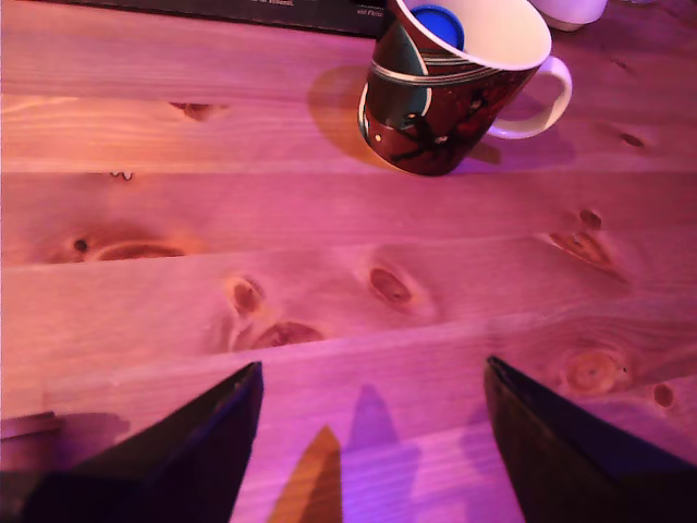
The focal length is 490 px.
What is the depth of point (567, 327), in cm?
25.0
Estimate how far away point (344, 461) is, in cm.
18.5
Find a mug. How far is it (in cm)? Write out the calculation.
Location: (433, 97)
Opposite edges: (364, 87), (571, 87)
Size in pixels = 571 − 364 = 207 px
True size ≈ 10.6 cm
Depth = focal length × true size / size in pixels = 490 × 10.6 / 207 = 25.1 cm
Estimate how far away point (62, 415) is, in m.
0.167
